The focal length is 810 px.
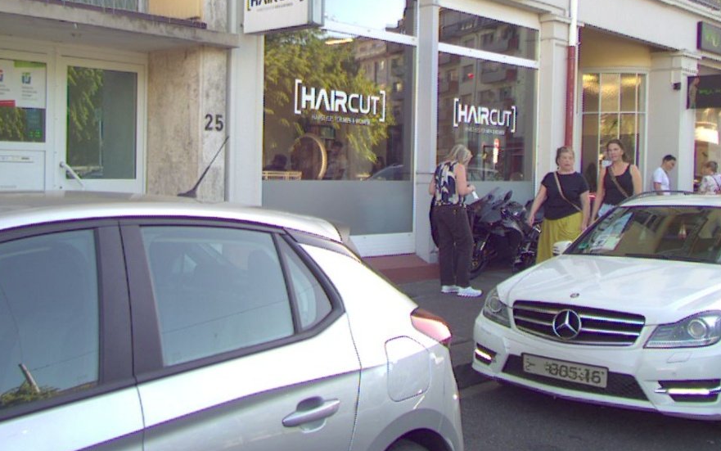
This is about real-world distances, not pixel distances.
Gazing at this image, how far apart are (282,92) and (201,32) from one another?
8.10 m

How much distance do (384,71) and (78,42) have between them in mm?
4144

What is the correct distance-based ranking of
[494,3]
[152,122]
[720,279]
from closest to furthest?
[720,279] < [152,122] < [494,3]

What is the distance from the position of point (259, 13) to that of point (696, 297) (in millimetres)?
4499

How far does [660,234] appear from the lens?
7470 millimetres

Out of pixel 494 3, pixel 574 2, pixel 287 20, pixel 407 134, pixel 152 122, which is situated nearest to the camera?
pixel 287 20

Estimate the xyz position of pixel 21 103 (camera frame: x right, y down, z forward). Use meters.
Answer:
(-3.09, -1.06, 7.02)

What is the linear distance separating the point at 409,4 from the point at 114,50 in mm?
4117

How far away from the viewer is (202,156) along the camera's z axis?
24.8 ft

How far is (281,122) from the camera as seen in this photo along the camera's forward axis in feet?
50.3

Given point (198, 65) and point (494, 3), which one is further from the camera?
point (494, 3)

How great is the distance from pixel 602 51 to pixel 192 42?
10543 mm

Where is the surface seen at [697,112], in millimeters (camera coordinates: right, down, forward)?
(6346, -2118, 16521)

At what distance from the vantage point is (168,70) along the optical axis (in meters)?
7.86

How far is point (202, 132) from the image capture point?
24.8 feet

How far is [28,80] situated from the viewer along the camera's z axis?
704 centimetres

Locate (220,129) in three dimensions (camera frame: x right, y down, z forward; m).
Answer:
(-1.36, -0.89, 7.70)

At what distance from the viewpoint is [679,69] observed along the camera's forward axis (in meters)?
16.1

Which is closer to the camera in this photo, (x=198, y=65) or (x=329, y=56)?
(x=198, y=65)

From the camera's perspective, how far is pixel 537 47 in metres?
12.6

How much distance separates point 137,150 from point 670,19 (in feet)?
36.0

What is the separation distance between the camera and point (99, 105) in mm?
8724

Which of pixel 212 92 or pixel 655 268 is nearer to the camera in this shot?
pixel 655 268
